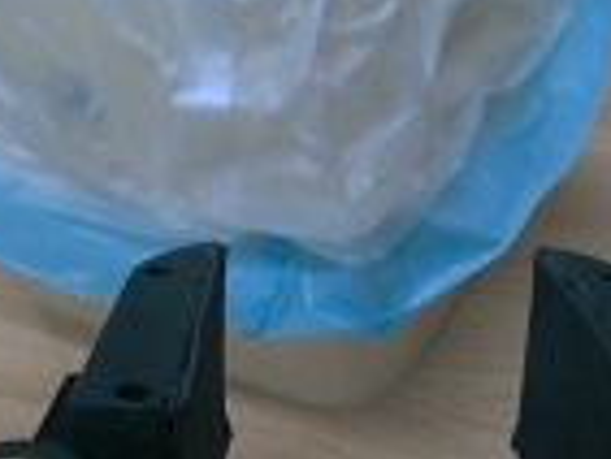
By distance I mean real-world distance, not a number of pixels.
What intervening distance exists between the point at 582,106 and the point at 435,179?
0.199 ft

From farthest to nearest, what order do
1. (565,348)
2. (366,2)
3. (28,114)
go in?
(28,114)
(366,2)
(565,348)

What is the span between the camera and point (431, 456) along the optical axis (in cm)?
24.4

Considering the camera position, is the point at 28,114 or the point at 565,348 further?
the point at 28,114

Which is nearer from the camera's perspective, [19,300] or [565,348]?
[565,348]

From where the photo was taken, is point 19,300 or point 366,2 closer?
point 366,2

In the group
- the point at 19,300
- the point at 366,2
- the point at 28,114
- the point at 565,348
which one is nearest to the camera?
the point at 565,348

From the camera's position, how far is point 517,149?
0.216 meters

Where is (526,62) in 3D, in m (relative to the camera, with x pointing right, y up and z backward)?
(0.053, 0.040, -0.227)

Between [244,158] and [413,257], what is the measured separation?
40 mm

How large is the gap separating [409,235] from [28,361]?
0.535 ft

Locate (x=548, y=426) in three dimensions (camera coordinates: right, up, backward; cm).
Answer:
(2.4, -2.0, -9.3)

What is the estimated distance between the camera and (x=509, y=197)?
0.665 ft

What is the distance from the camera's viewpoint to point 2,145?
20.9 centimetres

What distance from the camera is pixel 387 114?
17.1cm

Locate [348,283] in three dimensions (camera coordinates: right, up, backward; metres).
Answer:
(0.008, -0.010, -0.179)

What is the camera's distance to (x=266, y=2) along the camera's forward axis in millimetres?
158

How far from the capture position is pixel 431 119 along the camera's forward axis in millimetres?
182

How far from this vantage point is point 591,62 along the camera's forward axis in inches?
9.32

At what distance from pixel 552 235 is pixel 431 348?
0.056 metres

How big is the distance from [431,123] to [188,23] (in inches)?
2.02

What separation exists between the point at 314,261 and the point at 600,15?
11.7 centimetres

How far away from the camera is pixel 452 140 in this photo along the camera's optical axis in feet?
0.641
